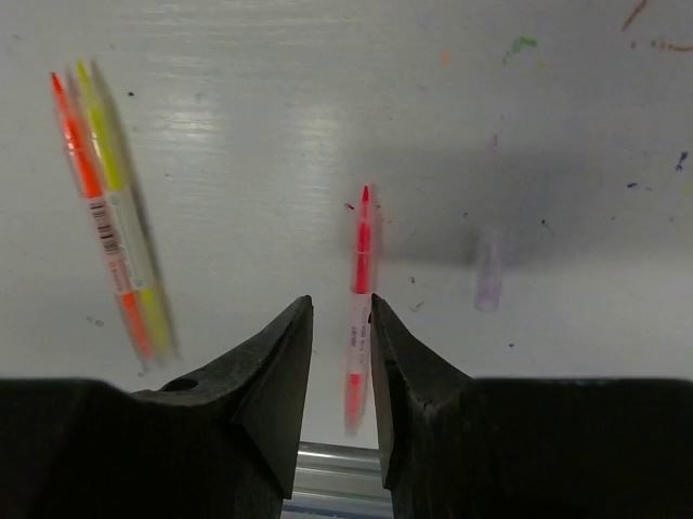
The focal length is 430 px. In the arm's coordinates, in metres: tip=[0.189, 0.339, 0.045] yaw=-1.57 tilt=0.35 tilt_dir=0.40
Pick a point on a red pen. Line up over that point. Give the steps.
Red pen: at (360, 345)
Spot straight below the gripper: (354, 259)
Gap right in the picture: about 0.002 m
Gap up in the picture: about -0.049 m
Picture right, in the arm's axes = (cos(yaw), sin(yaw)) = (cos(-1.57), sin(-1.57)) = (0.001, -1.000)
Picture up, in the arm's axes = (-sin(yaw), cos(yaw)) = (1.000, 0.001)
Move = gap right * picture right + gap up * picture up = 0.002 * (0.001, -1.000) + (-0.049) * (1.000, 0.001) = (-0.049, -0.002) m
Goal = tip + move = (0.189, 0.339) + (-0.049, -0.002) = (0.140, 0.337) m
Distance to move = sqrt((-0.049)^2 + (-0.002)^2) = 0.049 m
Lined up before moving (within 0.02 m)? 0.049 >= 0.02, so no
